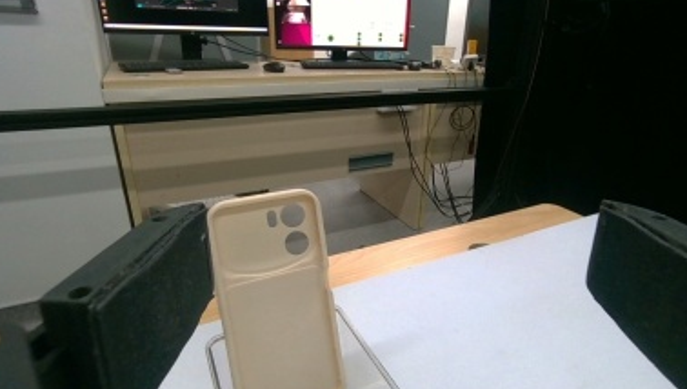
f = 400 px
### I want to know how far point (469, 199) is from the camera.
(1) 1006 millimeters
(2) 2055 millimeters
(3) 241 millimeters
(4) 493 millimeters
2

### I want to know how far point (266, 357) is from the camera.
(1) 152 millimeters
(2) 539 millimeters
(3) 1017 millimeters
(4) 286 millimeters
4

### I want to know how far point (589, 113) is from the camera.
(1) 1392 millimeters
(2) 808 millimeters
1

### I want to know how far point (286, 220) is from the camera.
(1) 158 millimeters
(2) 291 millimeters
2

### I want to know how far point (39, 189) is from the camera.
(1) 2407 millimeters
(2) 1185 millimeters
2

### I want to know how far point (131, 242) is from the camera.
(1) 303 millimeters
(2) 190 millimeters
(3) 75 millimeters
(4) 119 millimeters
3

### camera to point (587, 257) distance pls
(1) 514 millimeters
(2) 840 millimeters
1

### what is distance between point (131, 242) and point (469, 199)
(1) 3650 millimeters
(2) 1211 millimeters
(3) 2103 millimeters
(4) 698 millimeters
3

